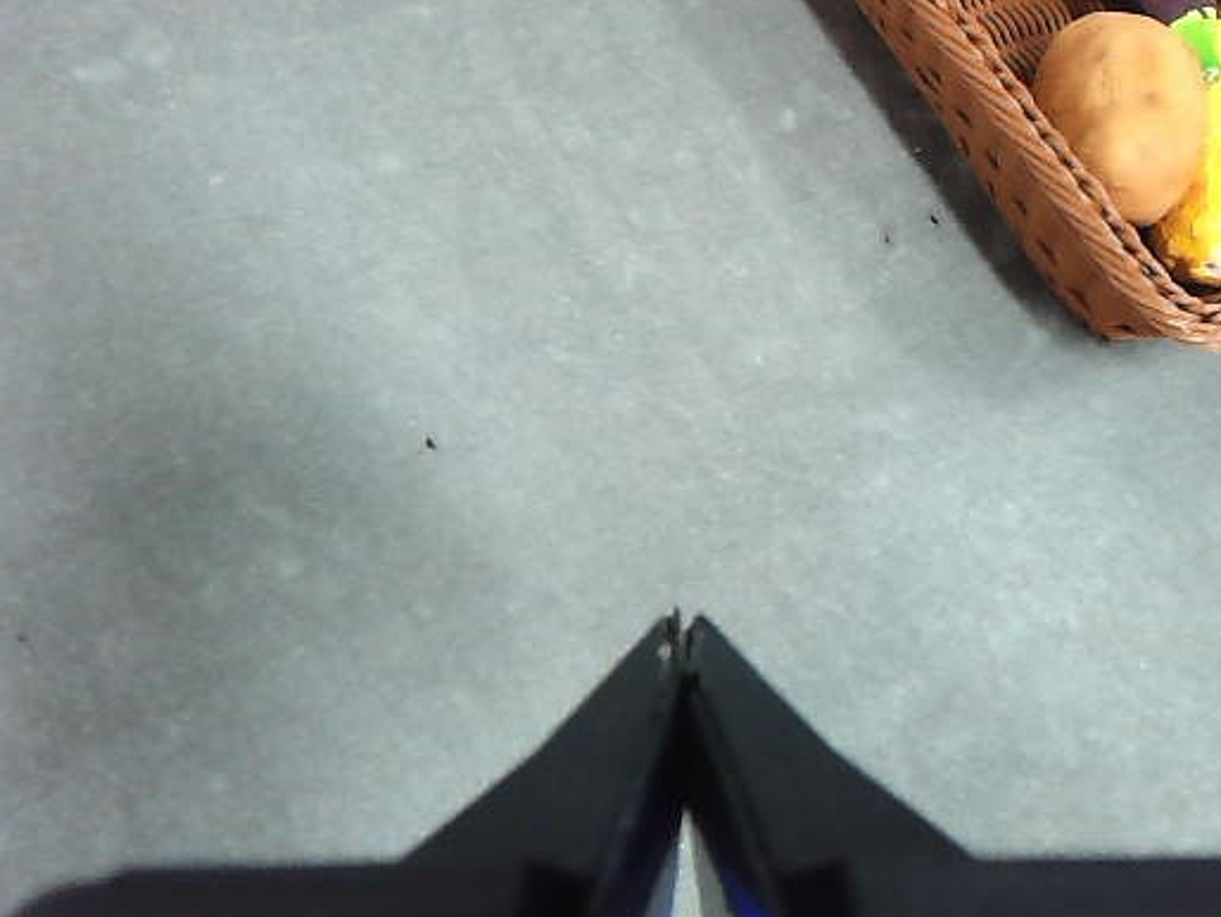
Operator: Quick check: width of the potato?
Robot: 2 inches.
